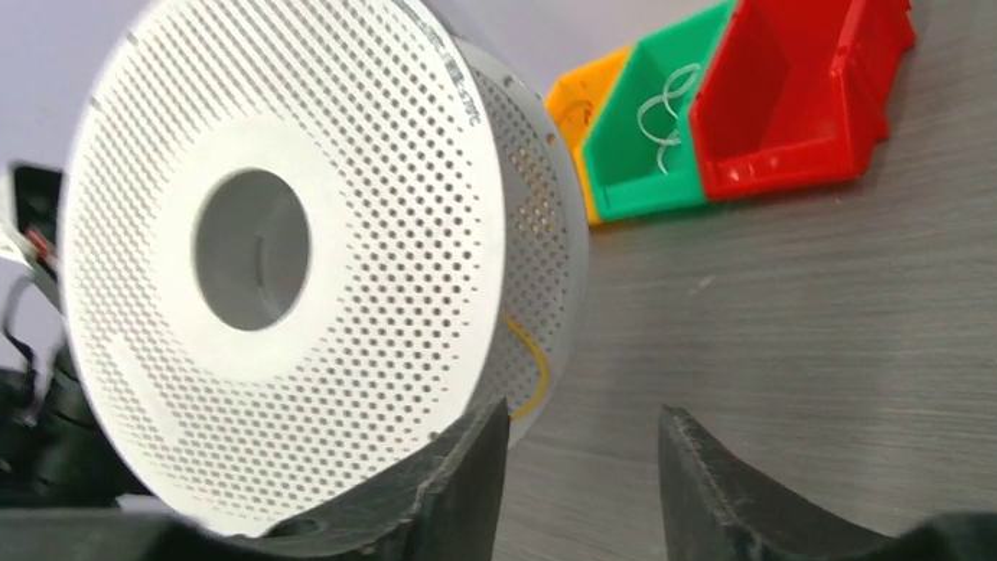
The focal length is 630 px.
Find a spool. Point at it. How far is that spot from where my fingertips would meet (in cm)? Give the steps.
Where the fingertips would meet: at (579, 419), depth ≈ 14.9 cm
Spool: at (280, 260), depth ≈ 22.7 cm
Ahead = object depth - fingertip depth = 22.7 - 14.9 = 7.8 cm
Right of the fingertips ≈ -11.1 cm
Down from the fingertips ≈ -4.9 cm
Total distance = √(ahead² + right² + down²) = √(7.8² + (-11.1)² + (-4.9)²) = 14.4 cm
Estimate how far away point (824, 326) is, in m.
0.388
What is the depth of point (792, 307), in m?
0.413
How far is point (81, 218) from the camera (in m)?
0.237
